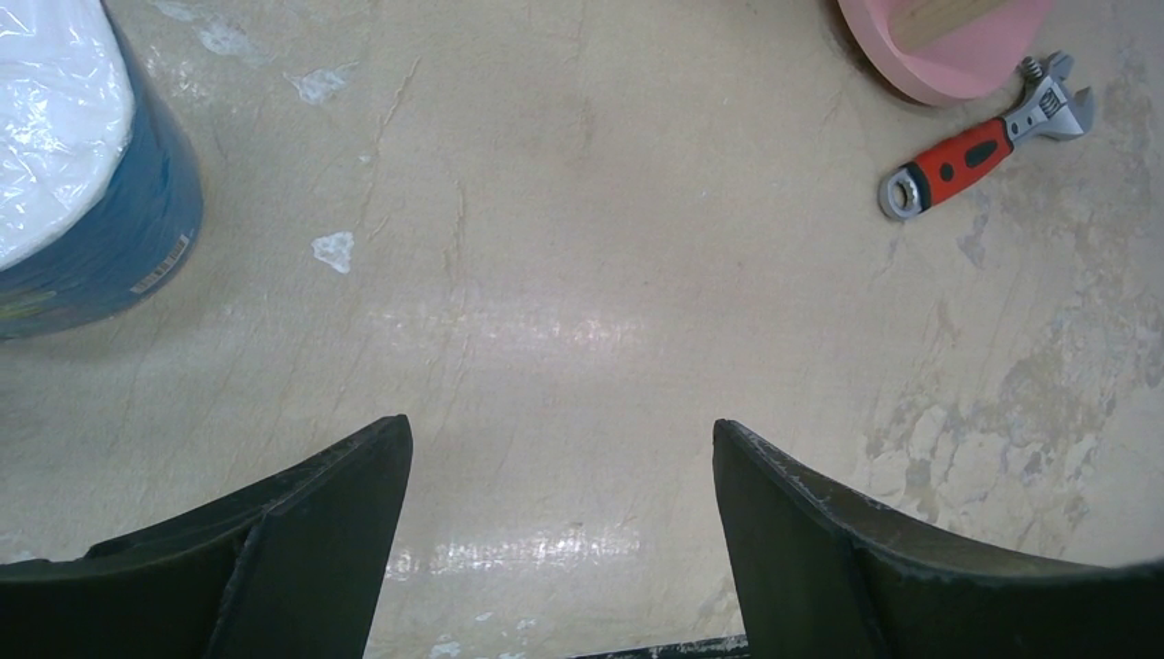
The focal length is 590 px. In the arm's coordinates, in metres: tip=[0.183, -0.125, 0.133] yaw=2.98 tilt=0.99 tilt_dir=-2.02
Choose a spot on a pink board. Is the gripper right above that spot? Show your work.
Pink board: at (951, 72)
Spot straight below the gripper: (456, 409)
Gap right in the picture: about 0.301 m
Gap up in the picture: about 0.212 m
Picture right, in the arm's axes = (cos(yaw), sin(yaw)) = (cos(2.98), sin(2.98)) = (-0.987, 0.161)
Picture up, in the arm's axes = (-sin(yaw), cos(yaw)) = (-0.161, -0.987)
Move = gap right * picture right + gap up * picture up = 0.301 * (-0.987, 0.161) + 0.212 * (-0.161, -0.987) = (-0.331, -0.161) m
Goal = tip + move = (0.183, -0.125) + (-0.331, -0.161) = (-0.148, -0.286) m
Distance to move = sqrt((-0.331)^2 + (-0.161)^2) = 0.368 m
Lined up (within 0.02 m)? 0.368 >= 0.02, so no
